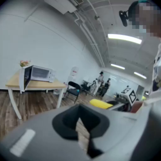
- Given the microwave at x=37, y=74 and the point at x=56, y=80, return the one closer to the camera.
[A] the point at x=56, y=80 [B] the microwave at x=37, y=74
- B
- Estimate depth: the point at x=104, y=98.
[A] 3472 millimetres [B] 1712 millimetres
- A
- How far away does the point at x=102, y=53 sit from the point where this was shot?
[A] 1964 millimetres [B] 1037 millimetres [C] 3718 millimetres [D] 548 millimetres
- C
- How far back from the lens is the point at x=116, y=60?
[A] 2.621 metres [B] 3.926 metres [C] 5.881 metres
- B
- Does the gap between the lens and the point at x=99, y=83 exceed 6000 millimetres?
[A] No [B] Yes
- A
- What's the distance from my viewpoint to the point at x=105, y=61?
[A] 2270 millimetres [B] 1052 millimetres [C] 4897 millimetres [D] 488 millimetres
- C
